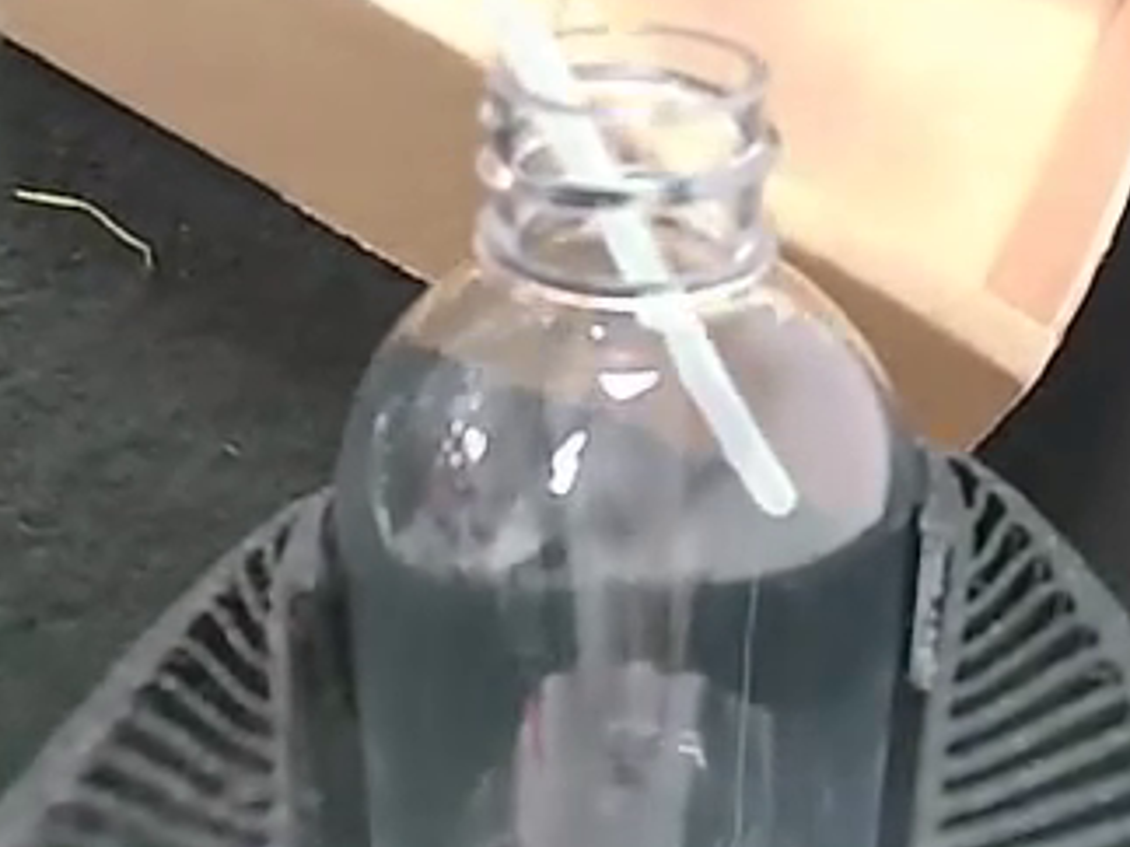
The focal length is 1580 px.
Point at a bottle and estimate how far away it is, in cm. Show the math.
Location: (631, 673)
Opposite edges: (351, 605), (911, 605)
Apparent span = 911 - 351 = 560 px
True span ≈ 3.9 cm
Distance = focal length · true span / apparent span = 1580 · 3.9 / 560 = 11.0 cm
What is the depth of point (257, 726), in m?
0.104
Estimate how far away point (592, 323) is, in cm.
10.8
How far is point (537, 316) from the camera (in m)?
0.109
